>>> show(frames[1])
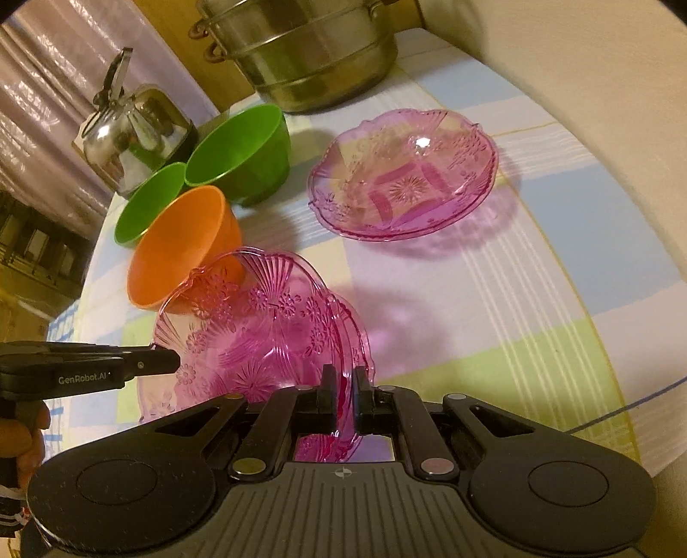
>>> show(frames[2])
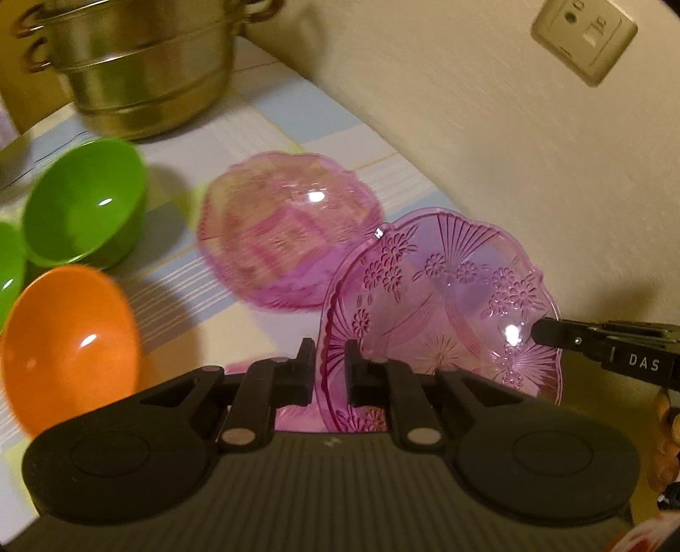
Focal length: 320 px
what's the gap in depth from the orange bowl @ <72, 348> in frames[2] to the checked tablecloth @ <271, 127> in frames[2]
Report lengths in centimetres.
19.0 cm, approximately.

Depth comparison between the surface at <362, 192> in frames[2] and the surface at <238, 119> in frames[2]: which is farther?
Probably the surface at <238, 119> in frames[2].

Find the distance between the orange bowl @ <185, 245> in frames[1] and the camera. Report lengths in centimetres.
Approximately 35.8 cm.

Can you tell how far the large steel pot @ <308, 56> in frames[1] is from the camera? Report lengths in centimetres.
The camera is 34.1 cm from the large steel pot @ <308, 56> in frames[1].

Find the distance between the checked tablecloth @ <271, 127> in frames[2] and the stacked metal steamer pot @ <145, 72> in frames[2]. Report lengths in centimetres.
About 19.8 cm apart.

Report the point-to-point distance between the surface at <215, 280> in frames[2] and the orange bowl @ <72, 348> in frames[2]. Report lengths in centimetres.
Around 16.7 cm, point to point.

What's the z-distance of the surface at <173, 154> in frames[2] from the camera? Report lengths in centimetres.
The depth is 36.0 cm.

